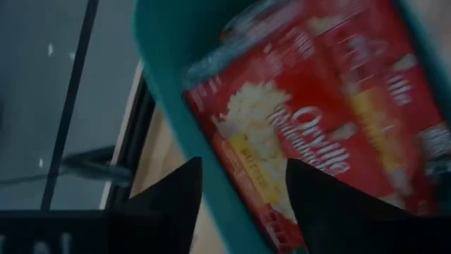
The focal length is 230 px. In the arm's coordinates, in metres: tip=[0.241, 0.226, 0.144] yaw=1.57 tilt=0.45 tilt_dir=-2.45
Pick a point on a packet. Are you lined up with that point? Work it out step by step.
Packet: pixel (273, 113)
Spot straight below the gripper: (269, 152)
Gap right in the image: about 0.004 m
Gap up in the image: about 0.031 m
Image right, in the arm's axes = (cos(yaw), sin(yaw)) = (cos(1.57), sin(1.57)) = (0.001, 1.000)
Image up, in the arm's axes = (-sin(yaw), cos(yaw)) = (-1.000, 0.001)
Move = gap right * image right + gap up * image up = 0.004 * (0.001, 1.000) + 0.031 * (-1.000, 0.001) = (-0.031, 0.004) m
Goal = tip + move = (0.241, 0.226) + (-0.031, 0.004) = (0.210, 0.230) m
Distance to move = sqrt((-0.031)^2 + 0.004^2) = 0.031 m
Lined up (within 0.02 m)? 0.031 >= 0.02, so no
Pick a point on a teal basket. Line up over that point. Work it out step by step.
Teal basket: pixel (196, 21)
Spot straight below the gripper: (269, 152)
Gap right in the image: about -0.059 m
Gap up in the image: about 0.110 m
Image right, in the arm's axes = (cos(yaw), sin(yaw)) = (cos(1.57), sin(1.57)) = (0.001, 1.000)
Image up, in the arm's axes = (-sin(yaw), cos(yaw)) = (-1.000, 0.001)
Move = gap right * image right + gap up * image up = -0.059 * (0.001, 1.000) + 0.110 * (-1.000, 0.001) = (-0.110, -0.059) m
Goal = tip + move = (0.241, 0.226) + (-0.110, -0.059) = (0.131, 0.167) m
Distance to move = sqrt((-0.110)^2 + (-0.059)^2) = 0.125 m
Lined up to begin with (within 0.02 m)? 0.125 >= 0.02, so no
